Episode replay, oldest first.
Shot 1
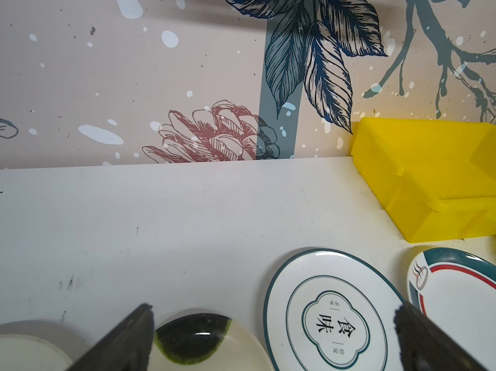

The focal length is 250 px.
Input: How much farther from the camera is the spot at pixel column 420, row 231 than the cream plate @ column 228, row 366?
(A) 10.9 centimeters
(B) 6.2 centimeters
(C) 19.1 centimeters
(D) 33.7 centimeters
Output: A
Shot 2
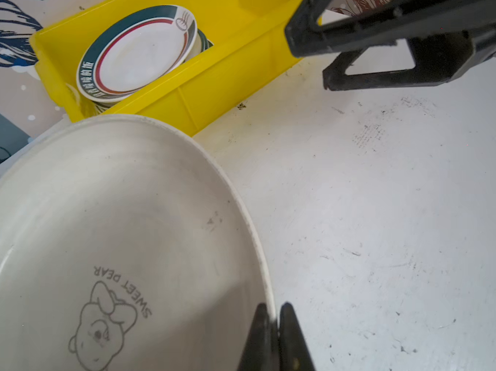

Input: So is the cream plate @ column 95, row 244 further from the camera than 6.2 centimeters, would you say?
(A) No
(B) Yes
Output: B
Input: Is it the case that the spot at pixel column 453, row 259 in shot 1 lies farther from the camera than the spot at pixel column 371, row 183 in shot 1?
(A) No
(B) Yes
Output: A
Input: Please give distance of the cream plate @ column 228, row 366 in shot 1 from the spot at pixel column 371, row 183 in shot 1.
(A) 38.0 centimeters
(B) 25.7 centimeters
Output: A
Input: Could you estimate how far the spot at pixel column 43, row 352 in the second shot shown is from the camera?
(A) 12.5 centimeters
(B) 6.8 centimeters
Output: A
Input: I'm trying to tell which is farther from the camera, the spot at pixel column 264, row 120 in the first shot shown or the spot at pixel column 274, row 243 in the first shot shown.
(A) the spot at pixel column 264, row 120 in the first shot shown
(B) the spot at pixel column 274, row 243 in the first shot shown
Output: A
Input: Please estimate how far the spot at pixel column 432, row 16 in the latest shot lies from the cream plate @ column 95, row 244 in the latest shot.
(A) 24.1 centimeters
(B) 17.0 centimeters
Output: B
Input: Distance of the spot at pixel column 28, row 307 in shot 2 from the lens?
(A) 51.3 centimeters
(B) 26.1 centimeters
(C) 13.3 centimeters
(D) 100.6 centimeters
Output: C
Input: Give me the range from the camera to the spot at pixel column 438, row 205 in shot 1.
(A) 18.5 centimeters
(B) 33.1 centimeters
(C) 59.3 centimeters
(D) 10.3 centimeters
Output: B
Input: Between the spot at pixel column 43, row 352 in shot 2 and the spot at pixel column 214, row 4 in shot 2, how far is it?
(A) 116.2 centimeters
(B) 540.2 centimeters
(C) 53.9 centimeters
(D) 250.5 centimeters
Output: C
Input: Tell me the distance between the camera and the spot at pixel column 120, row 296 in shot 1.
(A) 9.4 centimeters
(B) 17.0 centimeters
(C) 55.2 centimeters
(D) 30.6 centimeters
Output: D
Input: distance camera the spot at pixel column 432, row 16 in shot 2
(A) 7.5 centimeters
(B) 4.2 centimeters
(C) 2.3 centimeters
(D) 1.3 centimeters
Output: A
